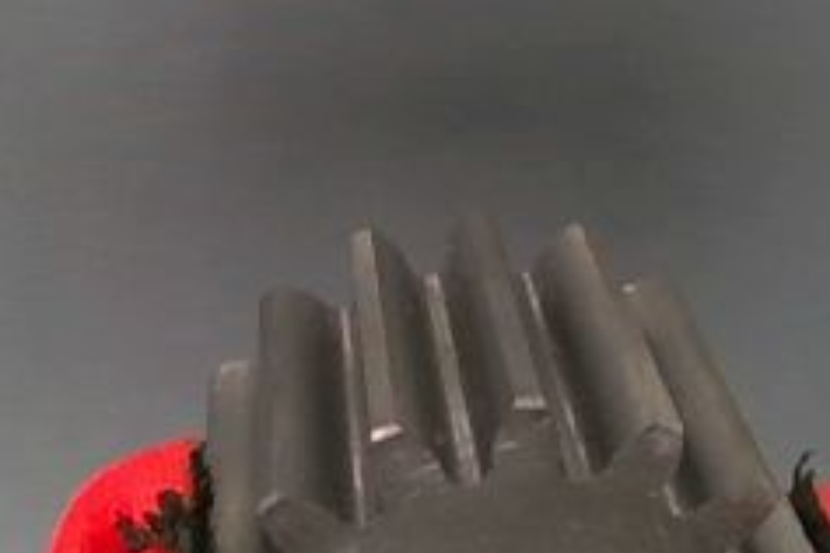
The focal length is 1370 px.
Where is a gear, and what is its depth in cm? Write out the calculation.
Pixel: (509, 547)
Edges: (215, 544), (807, 544)
Size in pixels = 807 - 215 = 592 px
Physical size ~ 3.7 cm
Distance = focal length * physical size / size in pixels = 1370 * 3.7 / 592 = 8.6 cm
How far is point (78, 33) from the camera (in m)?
0.206
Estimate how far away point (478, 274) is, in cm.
9.5
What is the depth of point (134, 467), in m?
0.092
